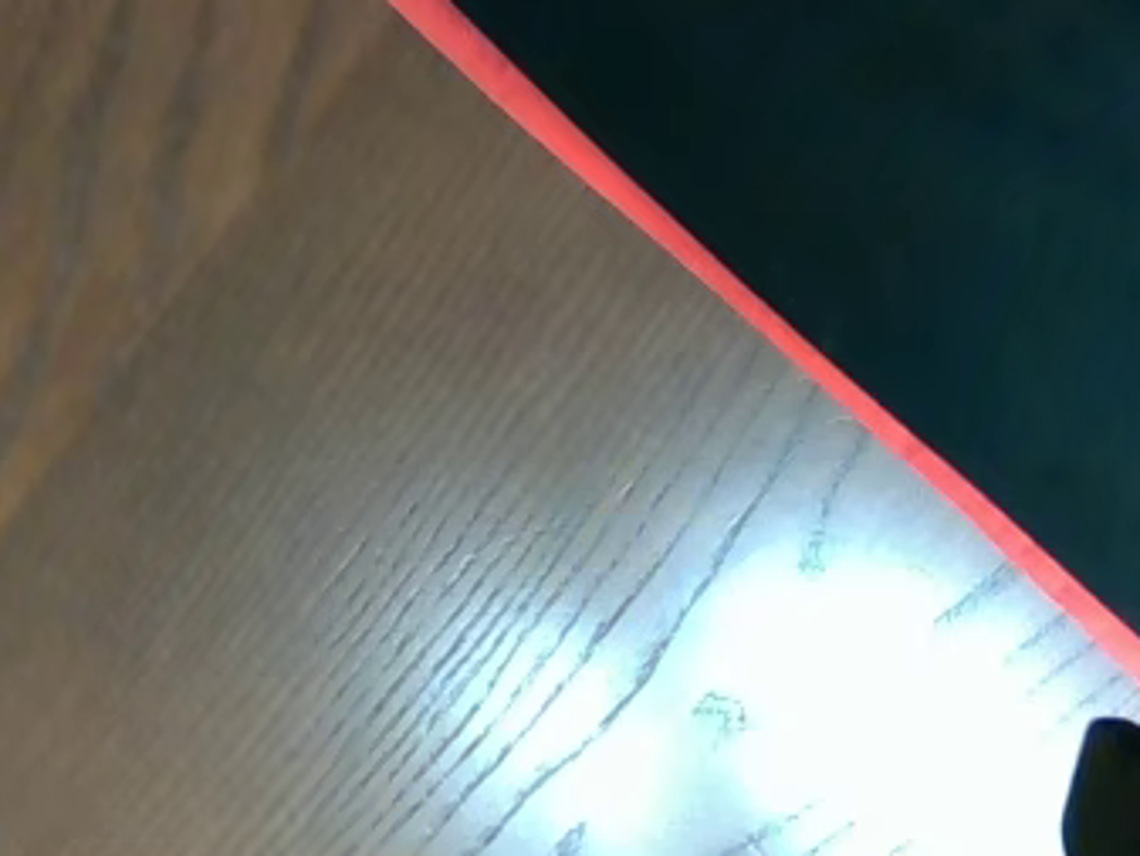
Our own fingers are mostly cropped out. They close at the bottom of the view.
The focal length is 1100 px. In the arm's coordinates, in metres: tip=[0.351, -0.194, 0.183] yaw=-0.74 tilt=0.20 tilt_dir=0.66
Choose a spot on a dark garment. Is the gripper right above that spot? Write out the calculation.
Dark garment: pixel (1111, 96)
Going straight down, the gripper lands at: (495, 379)
Gap right in the image ≈ 0.148 m
Gap up in the image ≈ 0.073 m
Image right, in the arm's axes = (cos(yaw), sin(yaw)) = (cos(-0.74), sin(-0.74)) = (0.738, -0.674)
Image up, in the arm's axes = (-sin(yaw), cos(yaw)) = (0.674, 0.738)
Move = gap right × image right + gap up × image up = 0.148 × (0.738, -0.674) + 0.073 × (0.674, 0.738) = (0.158, -0.046) m
Target = tip + move = (0.351, -0.194) + (0.158, -0.046) = (0.509, -0.240) m
Length of the move = √(0.158² + (-0.046)²) = 0.165 m
Lined up (within 0.02 m)? 0.165 ≥ 0.02, so no
